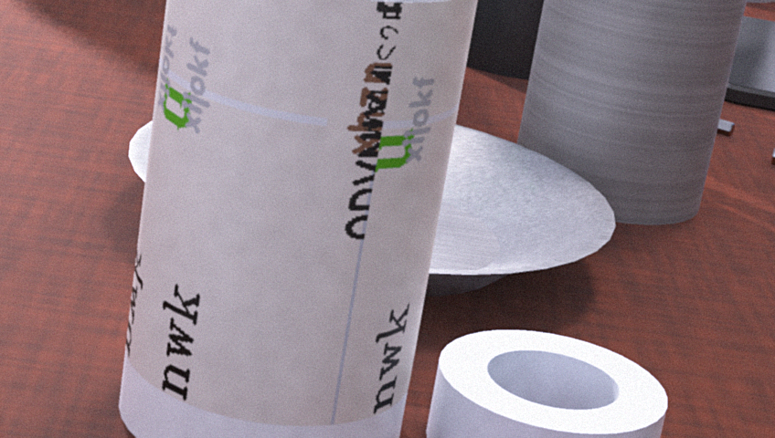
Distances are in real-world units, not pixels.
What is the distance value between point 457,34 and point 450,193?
0.679 feet

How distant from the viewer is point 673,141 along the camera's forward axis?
1.984ft

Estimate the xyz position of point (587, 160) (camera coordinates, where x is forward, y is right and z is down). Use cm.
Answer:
(60.6, 6.6, -1.9)

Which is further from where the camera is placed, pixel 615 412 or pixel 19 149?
pixel 19 149

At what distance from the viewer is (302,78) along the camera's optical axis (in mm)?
374

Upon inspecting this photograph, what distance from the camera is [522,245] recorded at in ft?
1.815

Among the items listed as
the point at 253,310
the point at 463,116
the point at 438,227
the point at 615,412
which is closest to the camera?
the point at 253,310

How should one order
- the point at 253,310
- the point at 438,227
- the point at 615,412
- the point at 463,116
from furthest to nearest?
the point at 463,116 → the point at 438,227 → the point at 615,412 → the point at 253,310

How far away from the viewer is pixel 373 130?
38.1 cm

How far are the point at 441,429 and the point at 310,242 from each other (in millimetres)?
68

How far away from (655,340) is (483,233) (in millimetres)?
74

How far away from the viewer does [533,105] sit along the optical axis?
2.037 ft

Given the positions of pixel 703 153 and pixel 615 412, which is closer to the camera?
pixel 615 412

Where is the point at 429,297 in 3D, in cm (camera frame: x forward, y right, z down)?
(52.3, 1.2, 2.2)

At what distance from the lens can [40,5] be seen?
752mm

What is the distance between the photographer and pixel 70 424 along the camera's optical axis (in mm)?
418

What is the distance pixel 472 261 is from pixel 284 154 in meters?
0.173

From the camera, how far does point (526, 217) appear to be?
1.875 feet

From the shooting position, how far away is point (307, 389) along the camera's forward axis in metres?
0.399

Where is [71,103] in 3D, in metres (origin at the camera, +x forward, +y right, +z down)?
(0.638, -0.109, -0.040)

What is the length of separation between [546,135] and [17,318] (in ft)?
0.704

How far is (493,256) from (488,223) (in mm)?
28

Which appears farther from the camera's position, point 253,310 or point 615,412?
point 615,412
